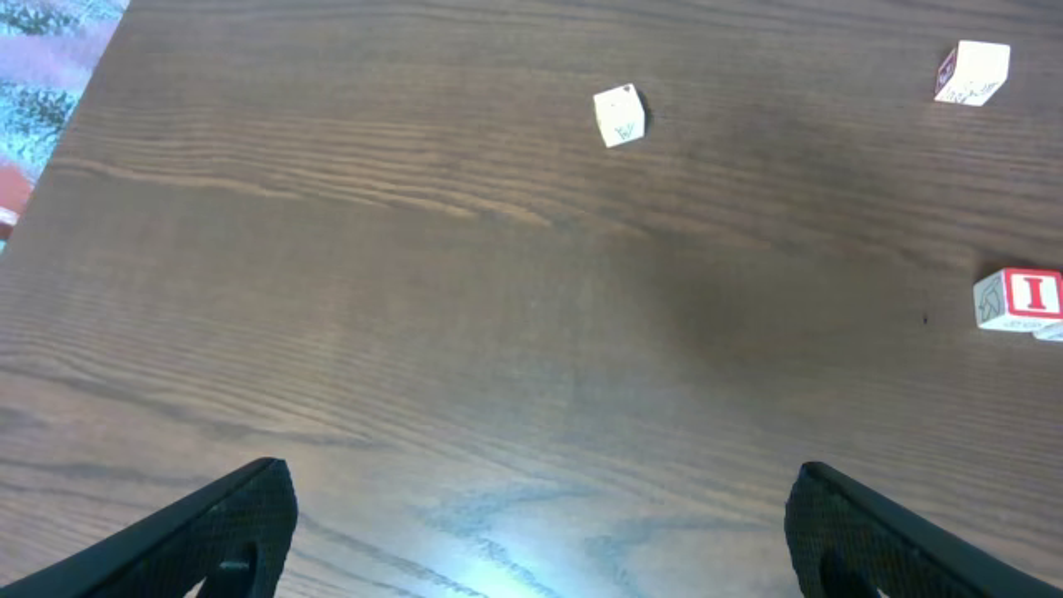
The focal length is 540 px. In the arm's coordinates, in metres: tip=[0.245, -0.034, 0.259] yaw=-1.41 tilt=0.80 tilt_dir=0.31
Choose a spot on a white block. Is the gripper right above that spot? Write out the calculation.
White block: pixel (618, 105)
Where the gripper would land: (594, 485)
Error right in the picture ≈ 0.025 m
Error up in the picture ≈ 0.265 m
Picture right, in the arm's axes = (cos(yaw), sin(yaw)) = (cos(-1.41), sin(-1.41)) = (0.160, -0.987)
Picture up, in the arm's axes = (-sin(yaw), cos(yaw)) = (0.987, 0.160)
Move = error right · picture right + error up · picture up = 0.025 · (0.160, -0.987) + 0.265 · (0.987, 0.160) = (0.266, 0.018) m
New position = tip + move = (0.245, -0.034) + (0.266, 0.018) = (0.511, -0.016) m
Distance to move = √(0.266² + 0.018²) = 0.267 m
Lined up (within 0.02 m)? 0.267 ≥ 0.02, so no
